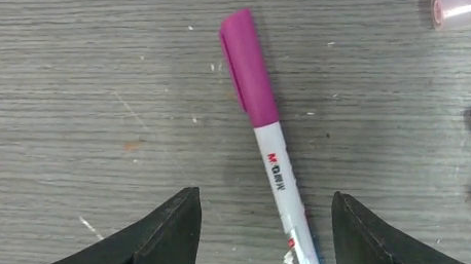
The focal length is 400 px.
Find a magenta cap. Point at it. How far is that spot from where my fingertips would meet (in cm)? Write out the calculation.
Where the fingertips would meet: pixel (264, 200), depth ≈ 14.9 cm
Magenta cap: pixel (242, 49), depth ≈ 14.5 cm
Ahead = object depth − fingertip depth = 14.5 − 14.9 = -0.4 cm
Right of the fingertips ≈ -0.8 cm
Down from the fingertips ≈ -5.5 cm
Distance = √(ahead² + right² + down²) = √((-0.4)² + (-0.8)² + (-5.5)²) = 5.6 cm
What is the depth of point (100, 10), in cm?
15.8
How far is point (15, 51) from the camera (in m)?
0.167
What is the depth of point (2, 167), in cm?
18.3
